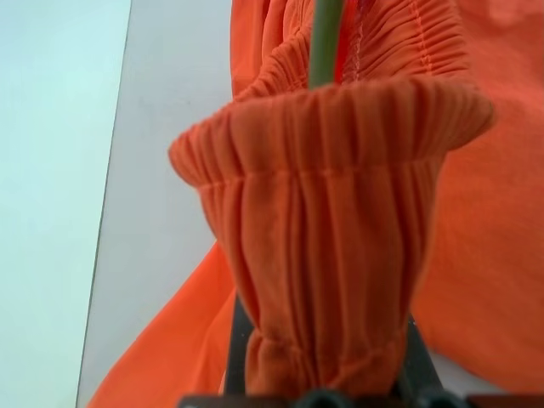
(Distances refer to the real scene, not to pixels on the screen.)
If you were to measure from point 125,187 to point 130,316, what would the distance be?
118mm

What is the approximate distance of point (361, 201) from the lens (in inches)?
2.52

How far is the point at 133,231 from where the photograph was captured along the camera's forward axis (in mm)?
282

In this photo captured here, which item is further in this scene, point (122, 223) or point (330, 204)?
point (122, 223)

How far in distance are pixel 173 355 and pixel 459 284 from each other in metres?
0.15

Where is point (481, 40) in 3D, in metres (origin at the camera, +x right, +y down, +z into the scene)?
(0.128, -0.100, 0.207)

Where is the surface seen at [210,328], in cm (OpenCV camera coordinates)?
(-3.2, 6.3, 16.7)

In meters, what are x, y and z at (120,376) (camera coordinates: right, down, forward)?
(-0.080, 0.092, 0.173)

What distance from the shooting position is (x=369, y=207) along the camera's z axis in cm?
6.4

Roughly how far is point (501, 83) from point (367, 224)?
0.630 feet

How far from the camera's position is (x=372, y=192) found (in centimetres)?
6.4

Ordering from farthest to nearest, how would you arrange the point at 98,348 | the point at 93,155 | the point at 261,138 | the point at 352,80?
1. the point at 93,155
2. the point at 98,348
3. the point at 352,80
4. the point at 261,138

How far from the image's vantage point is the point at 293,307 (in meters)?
0.07

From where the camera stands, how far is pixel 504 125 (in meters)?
0.19

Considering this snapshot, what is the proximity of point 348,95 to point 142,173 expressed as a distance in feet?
0.92

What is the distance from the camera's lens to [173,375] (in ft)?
0.53

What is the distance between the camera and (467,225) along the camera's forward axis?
7.06 inches

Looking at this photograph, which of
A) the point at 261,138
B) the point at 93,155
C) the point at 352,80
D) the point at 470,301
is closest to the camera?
the point at 261,138

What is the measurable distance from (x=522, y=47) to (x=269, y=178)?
0.23 metres

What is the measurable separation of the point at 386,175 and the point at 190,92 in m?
0.31

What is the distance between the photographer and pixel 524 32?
0.696 feet

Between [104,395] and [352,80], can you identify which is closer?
[352,80]

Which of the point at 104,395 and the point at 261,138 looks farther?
the point at 104,395
